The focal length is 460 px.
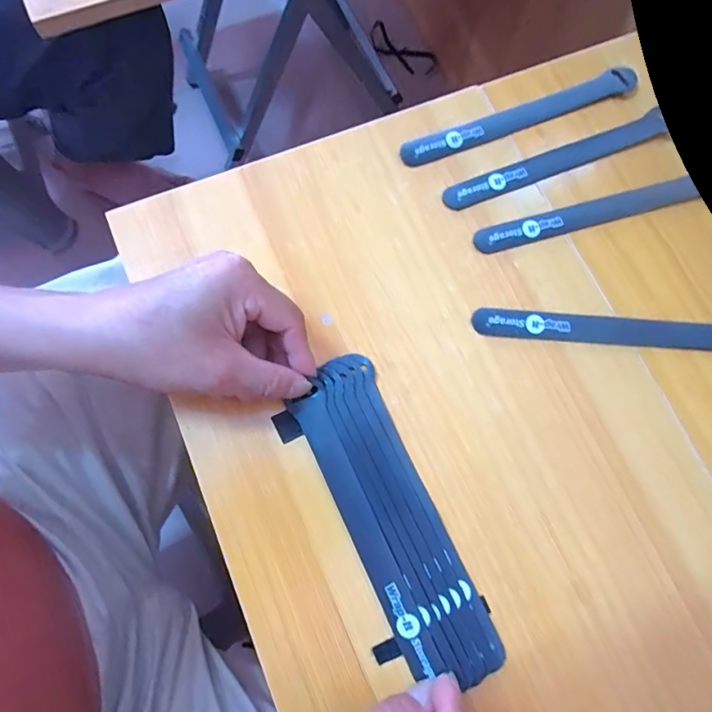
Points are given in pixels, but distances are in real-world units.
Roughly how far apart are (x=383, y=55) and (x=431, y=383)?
36.67 inches

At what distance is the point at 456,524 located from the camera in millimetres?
280

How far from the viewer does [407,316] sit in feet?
1.014

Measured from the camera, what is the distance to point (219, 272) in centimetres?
23.4

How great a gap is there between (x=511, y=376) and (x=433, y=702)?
19.1 cm

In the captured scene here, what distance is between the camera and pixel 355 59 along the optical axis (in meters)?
0.890

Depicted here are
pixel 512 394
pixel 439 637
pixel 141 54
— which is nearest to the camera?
pixel 439 637

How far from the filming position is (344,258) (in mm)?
315

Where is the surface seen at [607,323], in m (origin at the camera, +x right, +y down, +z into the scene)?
(0.173, -0.022, 0.313)

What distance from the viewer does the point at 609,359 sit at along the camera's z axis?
0.308 m

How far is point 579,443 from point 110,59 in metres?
0.618

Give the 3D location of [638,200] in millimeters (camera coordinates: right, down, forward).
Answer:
(207, -114, 334)

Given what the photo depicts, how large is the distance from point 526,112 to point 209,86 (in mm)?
838

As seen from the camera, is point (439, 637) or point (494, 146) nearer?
point (439, 637)

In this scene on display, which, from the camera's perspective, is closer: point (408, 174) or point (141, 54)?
point (408, 174)

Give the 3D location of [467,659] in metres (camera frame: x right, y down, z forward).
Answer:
(0.063, 0.171, 0.257)

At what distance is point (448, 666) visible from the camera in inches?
10.01

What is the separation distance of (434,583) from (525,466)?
9.1 centimetres

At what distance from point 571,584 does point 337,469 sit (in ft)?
0.512

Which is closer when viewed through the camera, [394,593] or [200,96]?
[394,593]

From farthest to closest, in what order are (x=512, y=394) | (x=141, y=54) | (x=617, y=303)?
(x=141, y=54)
(x=617, y=303)
(x=512, y=394)

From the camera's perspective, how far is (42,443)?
0.325 metres

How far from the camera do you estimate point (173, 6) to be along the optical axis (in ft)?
2.803
